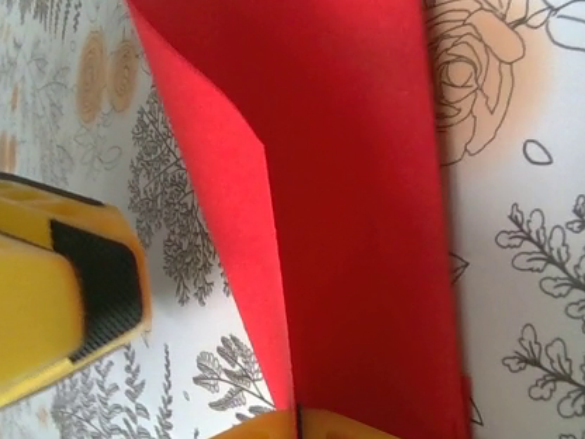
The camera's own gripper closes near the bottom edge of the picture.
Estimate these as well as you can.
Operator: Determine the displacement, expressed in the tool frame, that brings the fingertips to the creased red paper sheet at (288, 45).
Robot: 0.1 cm to the left, 5.8 cm up, 4.5 cm forward
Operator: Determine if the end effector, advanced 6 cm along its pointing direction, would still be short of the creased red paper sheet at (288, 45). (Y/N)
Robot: N
